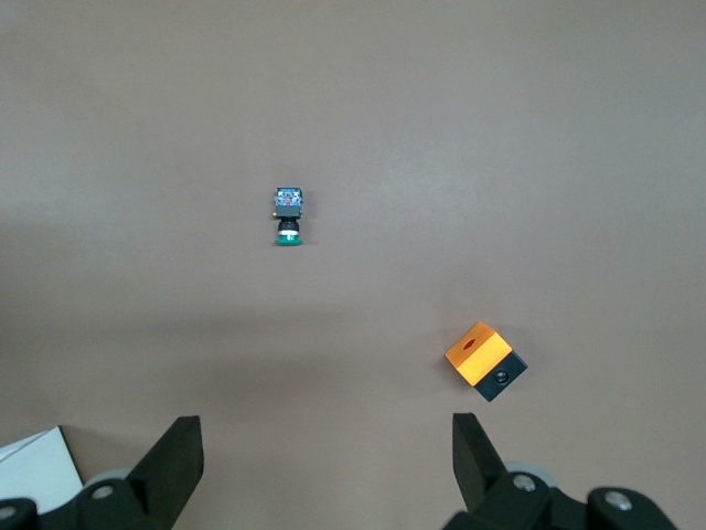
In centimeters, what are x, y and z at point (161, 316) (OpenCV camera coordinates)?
(-28.9, 7.4, 63.2)

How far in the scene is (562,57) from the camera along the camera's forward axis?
60.5cm

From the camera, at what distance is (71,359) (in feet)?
2.087

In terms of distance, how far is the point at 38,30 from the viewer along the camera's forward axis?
0.605 m

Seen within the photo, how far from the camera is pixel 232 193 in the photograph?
24.43 inches

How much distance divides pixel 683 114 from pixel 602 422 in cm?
46.7

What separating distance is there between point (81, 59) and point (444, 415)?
744 millimetres

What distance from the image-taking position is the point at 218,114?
61.2cm

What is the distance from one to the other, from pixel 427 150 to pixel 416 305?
225 mm

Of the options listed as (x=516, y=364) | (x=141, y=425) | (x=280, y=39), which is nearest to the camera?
(x=516, y=364)

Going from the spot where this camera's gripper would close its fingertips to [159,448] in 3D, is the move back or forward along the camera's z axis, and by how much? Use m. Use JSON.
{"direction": "back", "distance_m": 0.037}

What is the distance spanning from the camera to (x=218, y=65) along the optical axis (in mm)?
607

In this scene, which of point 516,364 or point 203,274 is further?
point 203,274

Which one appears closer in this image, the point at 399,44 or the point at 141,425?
the point at 399,44

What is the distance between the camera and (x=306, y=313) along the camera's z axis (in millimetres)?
632

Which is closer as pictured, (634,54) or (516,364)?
(516,364)

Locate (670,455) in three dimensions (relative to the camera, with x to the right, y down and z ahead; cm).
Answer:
(47.9, 28.8, 64.5)

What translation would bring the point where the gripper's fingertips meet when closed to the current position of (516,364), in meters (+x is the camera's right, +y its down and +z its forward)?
(0.223, 0.069, 0.396)

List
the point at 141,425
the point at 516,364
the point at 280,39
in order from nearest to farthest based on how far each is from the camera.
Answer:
the point at 516,364, the point at 280,39, the point at 141,425

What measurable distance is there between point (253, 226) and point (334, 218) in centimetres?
12.0

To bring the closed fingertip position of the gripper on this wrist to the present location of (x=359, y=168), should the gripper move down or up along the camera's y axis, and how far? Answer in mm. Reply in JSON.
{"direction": "up", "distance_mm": 202}

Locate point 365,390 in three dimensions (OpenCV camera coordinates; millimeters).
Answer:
(15, 185, 640)

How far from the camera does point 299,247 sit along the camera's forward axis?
2.052 ft

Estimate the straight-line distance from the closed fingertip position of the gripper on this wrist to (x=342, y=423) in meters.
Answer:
0.512

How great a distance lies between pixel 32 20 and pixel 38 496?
65.7 cm

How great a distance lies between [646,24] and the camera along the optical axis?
0.601 meters

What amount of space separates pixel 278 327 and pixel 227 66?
38.3 centimetres
